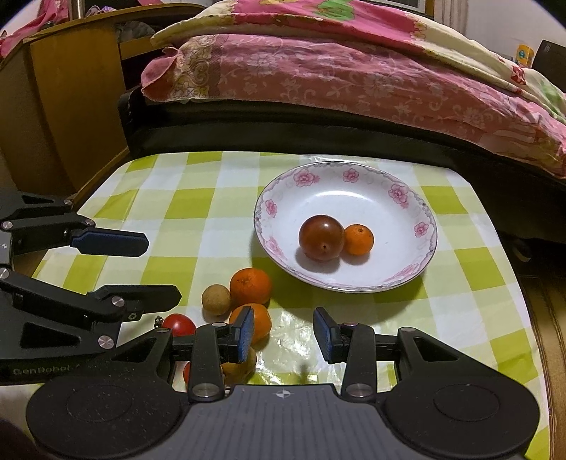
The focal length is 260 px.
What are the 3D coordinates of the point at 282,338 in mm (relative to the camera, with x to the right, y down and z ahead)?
(-1, 70, 199)

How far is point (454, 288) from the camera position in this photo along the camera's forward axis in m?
0.217

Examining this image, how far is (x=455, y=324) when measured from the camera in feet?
0.633

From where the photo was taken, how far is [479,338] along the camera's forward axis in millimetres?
179

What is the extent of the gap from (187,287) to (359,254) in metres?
0.160

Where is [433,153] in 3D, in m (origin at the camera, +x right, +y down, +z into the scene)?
(0.225, -0.144, 0.329)

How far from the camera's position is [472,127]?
0.288 metres

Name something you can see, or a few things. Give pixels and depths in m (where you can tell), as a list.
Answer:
- wooden cabinet (71, 106)
- dark red plum (321, 238): 0.216 m
- mandarin (250, 286): 0.202 m
- yellowish fruit (241, 366)
- brown longan (216, 300): 0.203 m
- red tomato (179, 325): 0.179 m

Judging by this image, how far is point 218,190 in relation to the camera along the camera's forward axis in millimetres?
317

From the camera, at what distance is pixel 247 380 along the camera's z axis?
17.5 cm

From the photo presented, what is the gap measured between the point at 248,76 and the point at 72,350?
0.366 meters

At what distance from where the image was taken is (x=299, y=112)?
1.100 feet

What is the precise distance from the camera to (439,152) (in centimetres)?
32.5

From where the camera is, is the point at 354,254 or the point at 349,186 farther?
the point at 349,186

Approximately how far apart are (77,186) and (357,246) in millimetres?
776

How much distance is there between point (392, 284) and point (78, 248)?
221 millimetres

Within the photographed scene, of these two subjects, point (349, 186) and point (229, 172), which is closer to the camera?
point (349, 186)

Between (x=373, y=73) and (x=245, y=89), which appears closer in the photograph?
(x=373, y=73)
